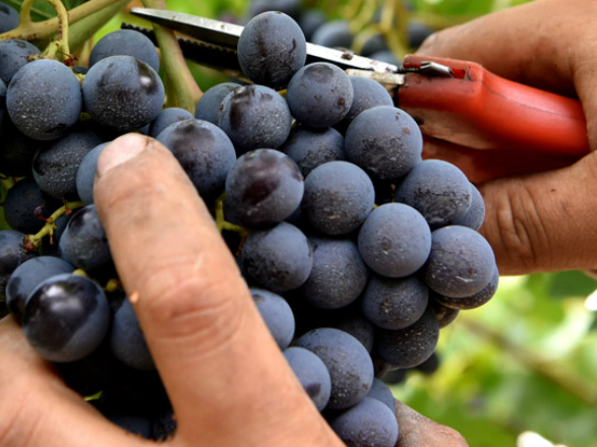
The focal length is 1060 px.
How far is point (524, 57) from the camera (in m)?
0.342
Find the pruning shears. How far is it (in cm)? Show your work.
Position in the image: (433, 100)
Edge pixels: (129, 11), (587, 147)
Span in pixels = √((587 - 129)² + (147 - 11)²) = 478 px
True span ≈ 13.7 cm
Distance from the camera = focal length · true span / span in pixels = 1060 · 13.7 / 478 = 30.4 cm
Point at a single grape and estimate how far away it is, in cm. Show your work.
Position in the image: (66, 318)
Edge pixels: (37, 352), (96, 283)
Span in pixels = √((96 - 37)² + (352 - 283)²) = 91 px
True span ≈ 1.9 cm
Distance from the camera = focal length · true span / span in pixels = 1060 · 1.9 / 91 = 22.1 cm
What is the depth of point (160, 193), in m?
0.226
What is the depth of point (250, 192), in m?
0.238
